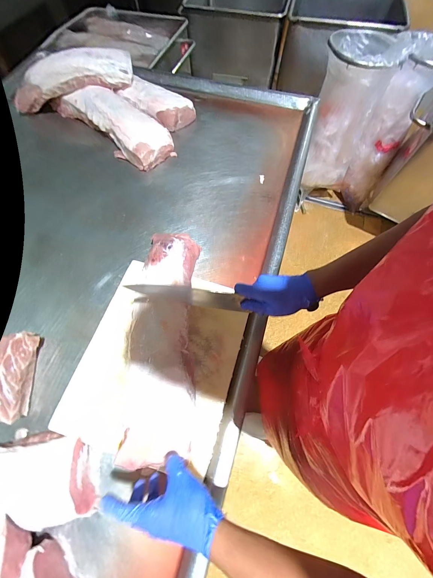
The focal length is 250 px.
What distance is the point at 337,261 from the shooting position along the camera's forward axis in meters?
0.429

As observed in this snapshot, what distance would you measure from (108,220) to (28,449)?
1.738 ft

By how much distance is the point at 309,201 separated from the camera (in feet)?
5.919

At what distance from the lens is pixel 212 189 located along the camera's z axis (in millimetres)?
754

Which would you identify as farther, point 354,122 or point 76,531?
point 354,122

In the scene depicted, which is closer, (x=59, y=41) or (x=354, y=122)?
(x=354, y=122)

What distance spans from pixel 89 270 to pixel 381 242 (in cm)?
62.8

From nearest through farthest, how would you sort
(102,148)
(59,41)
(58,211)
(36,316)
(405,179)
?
(36,316), (58,211), (102,148), (405,179), (59,41)

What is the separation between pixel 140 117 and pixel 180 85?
1.049ft

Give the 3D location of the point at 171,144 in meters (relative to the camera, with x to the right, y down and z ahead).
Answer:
(-0.142, -0.459, 0.806)

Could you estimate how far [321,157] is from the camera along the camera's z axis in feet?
4.721

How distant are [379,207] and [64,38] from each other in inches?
84.95

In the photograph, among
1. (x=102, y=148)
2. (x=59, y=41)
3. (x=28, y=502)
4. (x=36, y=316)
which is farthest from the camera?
(x=59, y=41)

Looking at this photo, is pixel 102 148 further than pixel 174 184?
Yes

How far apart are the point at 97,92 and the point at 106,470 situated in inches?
42.00

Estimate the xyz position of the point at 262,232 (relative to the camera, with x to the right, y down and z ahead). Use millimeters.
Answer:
(123, -152, 681)

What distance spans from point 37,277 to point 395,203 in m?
1.623

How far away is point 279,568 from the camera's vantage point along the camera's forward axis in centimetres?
27.0

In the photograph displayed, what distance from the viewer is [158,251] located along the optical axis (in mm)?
564

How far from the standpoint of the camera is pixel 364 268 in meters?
0.408

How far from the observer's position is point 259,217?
703mm

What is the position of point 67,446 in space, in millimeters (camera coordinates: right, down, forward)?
(-273, 288, 463)

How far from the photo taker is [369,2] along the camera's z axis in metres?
1.522
